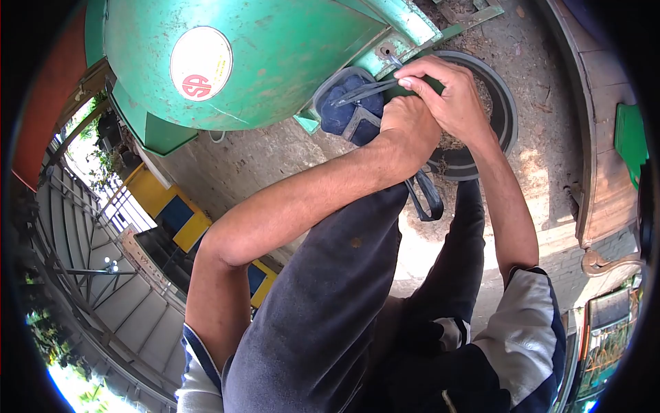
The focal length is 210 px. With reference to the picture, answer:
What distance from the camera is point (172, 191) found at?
13.642ft

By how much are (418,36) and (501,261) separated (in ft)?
1.192

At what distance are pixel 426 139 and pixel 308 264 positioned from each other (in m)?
0.197

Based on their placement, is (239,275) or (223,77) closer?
(223,77)

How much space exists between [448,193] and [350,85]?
3.721ft

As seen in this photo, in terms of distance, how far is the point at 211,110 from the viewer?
0.613 feet

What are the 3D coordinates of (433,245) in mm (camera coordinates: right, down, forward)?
(834, 280, 1611)

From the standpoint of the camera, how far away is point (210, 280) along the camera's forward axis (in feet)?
0.641

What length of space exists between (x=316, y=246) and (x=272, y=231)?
56 millimetres

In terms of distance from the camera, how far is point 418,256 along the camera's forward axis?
5.771 feet

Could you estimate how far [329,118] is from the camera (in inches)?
11.05

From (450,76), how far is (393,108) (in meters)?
0.086

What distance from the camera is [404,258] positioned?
6.135 feet

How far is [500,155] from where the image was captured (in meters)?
0.207

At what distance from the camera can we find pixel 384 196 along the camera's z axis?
258 mm

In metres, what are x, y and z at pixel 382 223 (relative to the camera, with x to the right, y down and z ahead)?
(0.054, 0.012, 0.225)

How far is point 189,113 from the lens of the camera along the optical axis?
0.591 feet

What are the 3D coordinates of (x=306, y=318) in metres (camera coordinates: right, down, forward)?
(-0.019, 0.076, 0.138)

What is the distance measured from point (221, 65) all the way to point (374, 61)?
0.628ft
